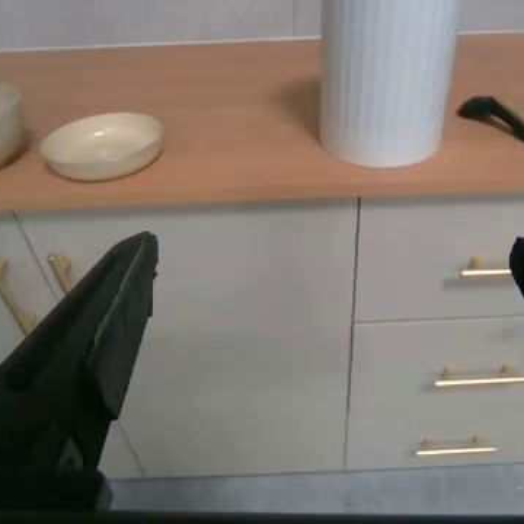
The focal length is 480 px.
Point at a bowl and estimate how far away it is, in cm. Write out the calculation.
Pixel: (105, 146)
Opposite edges: (45, 159), (162, 135)
Span in the image = √((162 - 45)² + (159 - 135)²) = 119 px
Real span ≈ 12.8 cm
Depth = focal length · real span / span in the image = 480 · 12.8 / 119 = 51.6 cm
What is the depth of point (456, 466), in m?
1.025
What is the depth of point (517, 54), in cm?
82.8
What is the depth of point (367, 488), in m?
1.001
